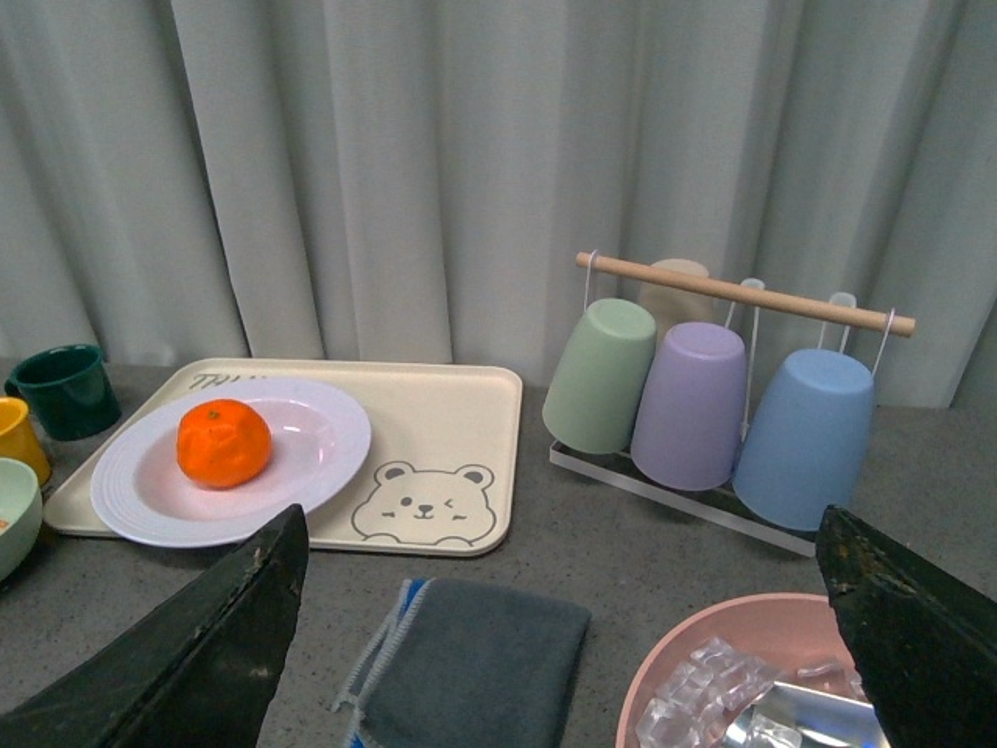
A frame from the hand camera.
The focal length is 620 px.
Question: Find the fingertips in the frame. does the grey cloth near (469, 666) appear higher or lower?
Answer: lower

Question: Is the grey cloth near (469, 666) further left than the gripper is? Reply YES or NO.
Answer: YES

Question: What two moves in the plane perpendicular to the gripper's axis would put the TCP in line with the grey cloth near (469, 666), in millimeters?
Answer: 26 to the left, then 264 down

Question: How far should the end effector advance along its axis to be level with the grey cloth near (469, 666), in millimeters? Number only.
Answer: 160

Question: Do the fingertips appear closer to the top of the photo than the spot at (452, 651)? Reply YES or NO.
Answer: YES

